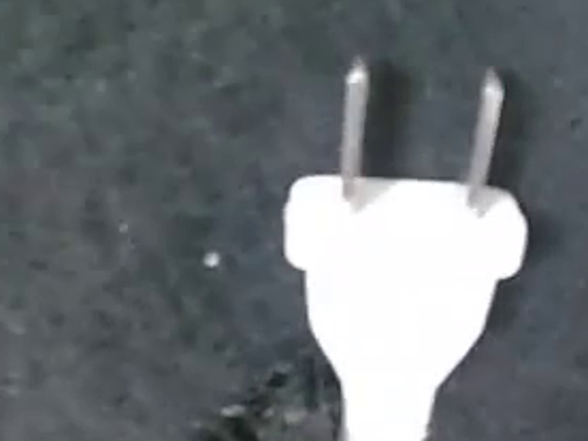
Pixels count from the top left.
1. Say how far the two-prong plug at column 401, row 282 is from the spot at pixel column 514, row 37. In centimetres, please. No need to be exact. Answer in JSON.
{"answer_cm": 3}
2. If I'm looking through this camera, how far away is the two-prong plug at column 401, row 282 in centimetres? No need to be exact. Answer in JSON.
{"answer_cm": 10}
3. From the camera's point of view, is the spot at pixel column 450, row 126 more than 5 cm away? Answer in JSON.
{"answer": true}
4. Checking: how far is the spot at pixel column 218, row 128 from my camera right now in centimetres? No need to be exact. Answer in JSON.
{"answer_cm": 10}
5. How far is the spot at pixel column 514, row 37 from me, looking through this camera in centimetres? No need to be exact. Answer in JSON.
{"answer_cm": 10}
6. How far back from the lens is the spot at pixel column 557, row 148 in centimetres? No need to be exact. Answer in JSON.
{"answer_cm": 10}
